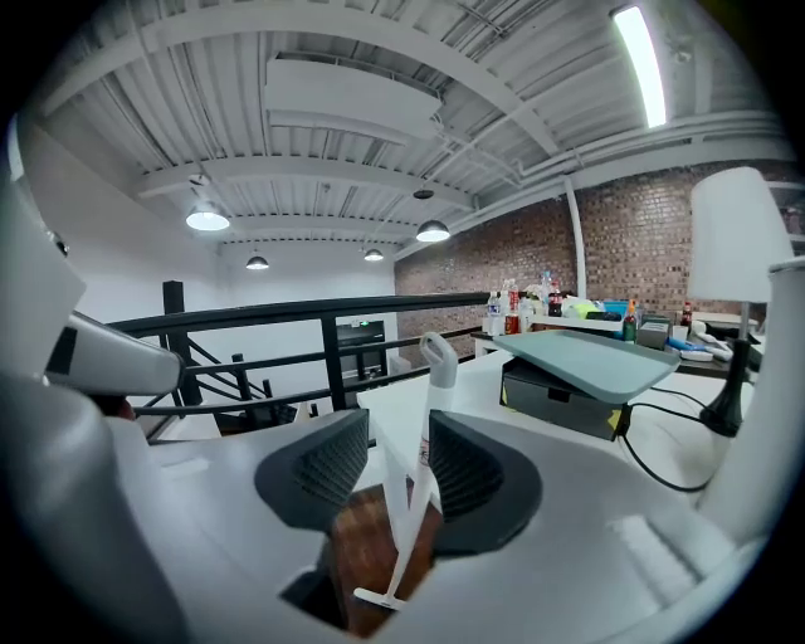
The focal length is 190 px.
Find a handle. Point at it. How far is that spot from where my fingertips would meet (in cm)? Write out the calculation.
Where the fingertips would meet: at (386, 407), depth ≈ 10.7 cm
Handle: at (443, 359), depth ≈ 13.7 cm
Forward = object depth - fingertip depth = 13.7 - 10.7 = 3.0 cm
Right of the fingertips ≈ 4.0 cm
Down from the fingertips ≈ -2.2 cm
Total distance = sqrt(forward^2 + right^2 + down^2) = sqrt(3.0^2 + 4.0^2 + (-2.2)^2) = 5.5 cm
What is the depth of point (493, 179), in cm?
267.5
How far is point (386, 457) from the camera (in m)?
0.378
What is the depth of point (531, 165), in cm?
210.5
